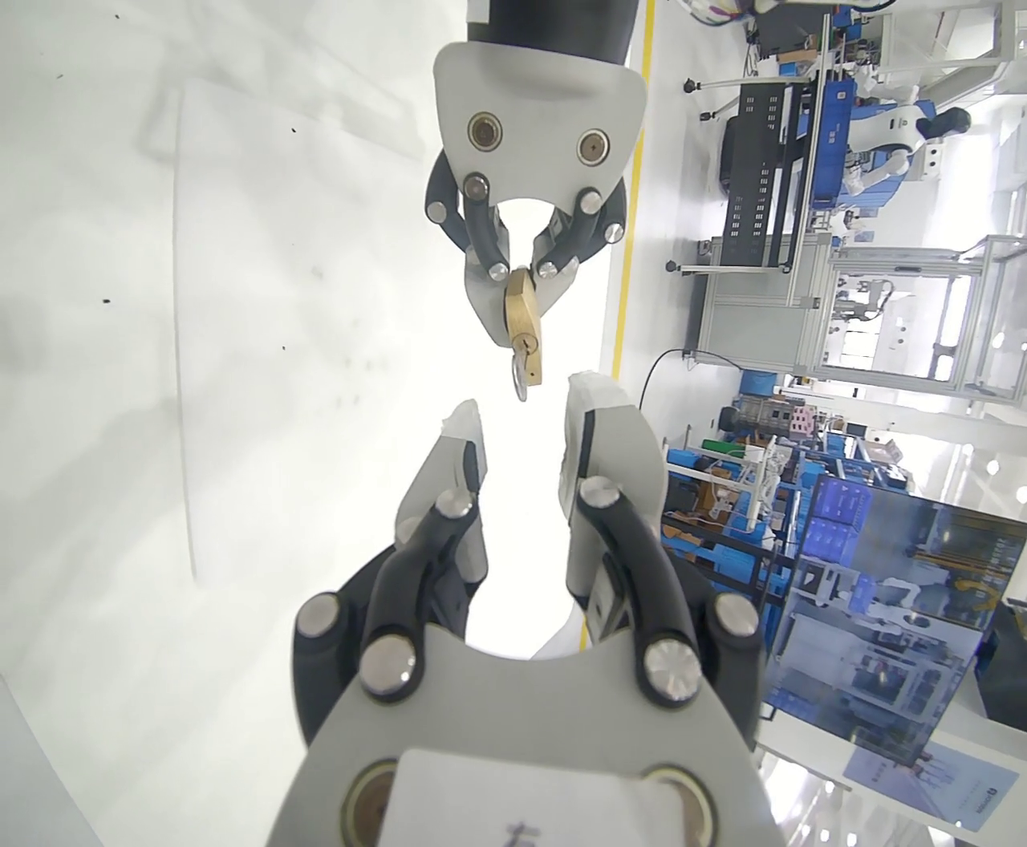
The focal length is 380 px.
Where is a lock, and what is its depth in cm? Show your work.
Location: (524, 319)
Edge pixels: (515, 270), (532, 385)
Span in the image = √((532 - 515)² + (385 - 270)²) = 116 px
Physical span ≈ 4.9 cm
Depth = focal length × physical span / span in the image = 380 × 4.9 / 116 = 16.1 cm
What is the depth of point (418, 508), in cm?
9.2
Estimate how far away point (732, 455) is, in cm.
380.5
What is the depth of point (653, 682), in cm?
5.5
